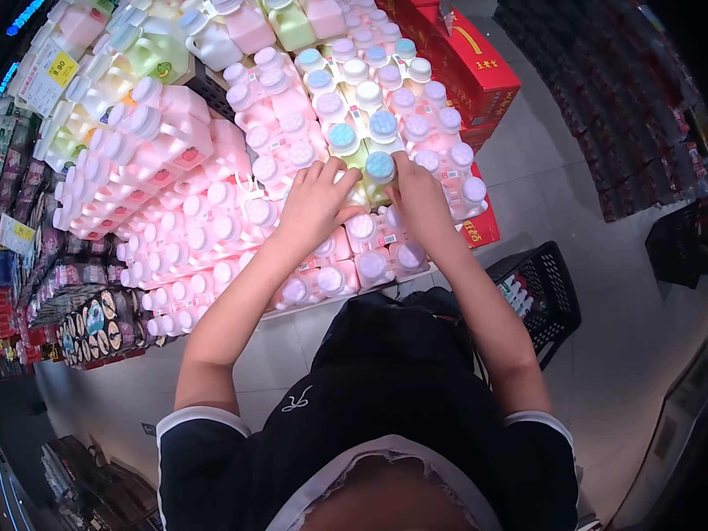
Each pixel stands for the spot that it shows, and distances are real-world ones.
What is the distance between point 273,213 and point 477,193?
30.2cm

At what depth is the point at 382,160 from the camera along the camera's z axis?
33.7cm

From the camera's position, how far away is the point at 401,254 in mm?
384

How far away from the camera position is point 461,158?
1.201ft

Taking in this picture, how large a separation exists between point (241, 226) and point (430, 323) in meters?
0.345

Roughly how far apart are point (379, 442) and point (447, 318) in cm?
32.0

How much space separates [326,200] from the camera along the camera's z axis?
0.323m

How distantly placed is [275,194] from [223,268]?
0.156 metres

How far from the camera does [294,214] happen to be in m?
0.324

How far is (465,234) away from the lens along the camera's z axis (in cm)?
96.7

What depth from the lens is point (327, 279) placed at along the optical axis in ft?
1.304

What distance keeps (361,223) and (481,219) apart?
2.506 feet

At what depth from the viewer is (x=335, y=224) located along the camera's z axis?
35.0 cm

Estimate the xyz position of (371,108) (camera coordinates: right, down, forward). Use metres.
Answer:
(0.032, -0.234, 0.361)

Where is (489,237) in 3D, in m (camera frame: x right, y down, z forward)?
(0.536, -0.107, 0.977)

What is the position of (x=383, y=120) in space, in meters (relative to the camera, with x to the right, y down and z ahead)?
(0.046, -0.197, 0.336)

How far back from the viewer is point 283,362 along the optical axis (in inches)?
57.25

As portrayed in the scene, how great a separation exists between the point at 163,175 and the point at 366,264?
33.0 centimetres
